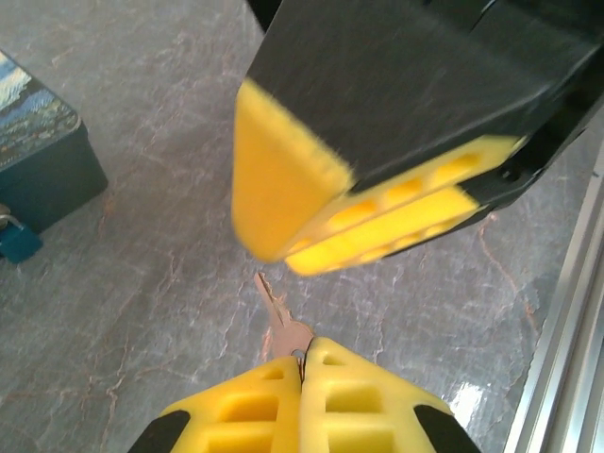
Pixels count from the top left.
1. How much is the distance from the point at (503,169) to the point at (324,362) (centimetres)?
8.4 cm
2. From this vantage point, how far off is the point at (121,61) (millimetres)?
414 mm
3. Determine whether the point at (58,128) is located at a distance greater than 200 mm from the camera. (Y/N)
Y
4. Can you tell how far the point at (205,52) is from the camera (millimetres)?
442 mm
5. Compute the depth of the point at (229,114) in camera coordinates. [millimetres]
393 mm
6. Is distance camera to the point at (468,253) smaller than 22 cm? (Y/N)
N
